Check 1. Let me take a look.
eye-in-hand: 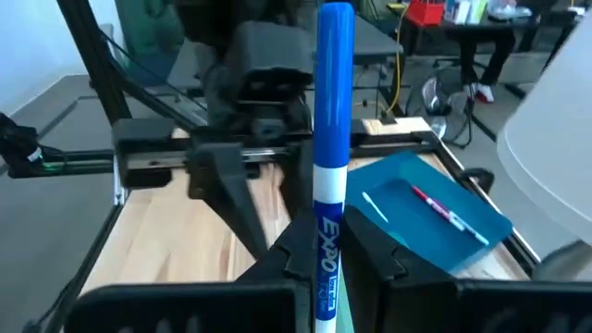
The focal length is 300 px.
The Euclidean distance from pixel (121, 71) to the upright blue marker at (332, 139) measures 61.8 cm.
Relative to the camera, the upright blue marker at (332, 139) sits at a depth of 8.4 cm.
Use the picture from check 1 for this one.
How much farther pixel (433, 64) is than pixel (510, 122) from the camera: 310.7 cm.
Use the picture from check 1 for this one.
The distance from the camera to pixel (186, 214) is 59.3 cm.
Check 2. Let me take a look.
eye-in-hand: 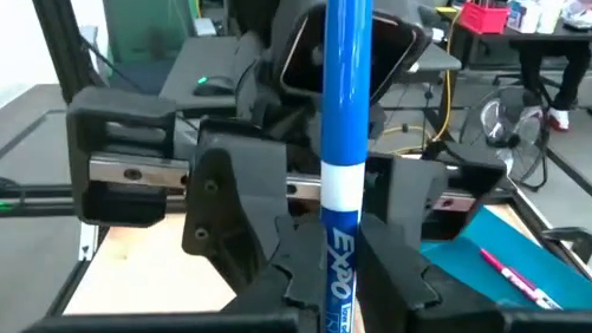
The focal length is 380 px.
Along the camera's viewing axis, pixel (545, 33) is 203.5 cm out.
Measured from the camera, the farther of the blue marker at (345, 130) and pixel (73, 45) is pixel (73, 45).
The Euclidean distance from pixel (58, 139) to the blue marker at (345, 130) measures 308.5 cm.
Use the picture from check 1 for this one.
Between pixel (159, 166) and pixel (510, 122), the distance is 31.3 cm.
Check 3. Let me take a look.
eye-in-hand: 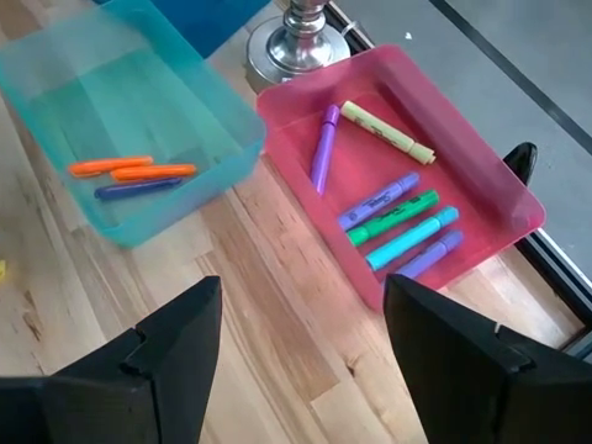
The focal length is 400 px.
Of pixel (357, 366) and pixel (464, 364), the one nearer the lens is pixel (464, 364).
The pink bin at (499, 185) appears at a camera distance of 42.4 cm.
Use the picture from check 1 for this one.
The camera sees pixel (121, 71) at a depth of 56.3 cm.
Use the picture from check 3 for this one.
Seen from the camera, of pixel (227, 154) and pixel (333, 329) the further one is pixel (227, 154).
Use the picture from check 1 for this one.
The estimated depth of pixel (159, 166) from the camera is 20.1 cm.
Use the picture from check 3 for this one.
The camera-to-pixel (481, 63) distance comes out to 174.9 cm.
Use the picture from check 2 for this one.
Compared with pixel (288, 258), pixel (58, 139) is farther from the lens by 260.2 cm.
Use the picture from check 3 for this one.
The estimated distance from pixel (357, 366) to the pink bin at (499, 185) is 23.6 cm.
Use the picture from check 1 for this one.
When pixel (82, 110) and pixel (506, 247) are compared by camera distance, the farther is pixel (82, 110).
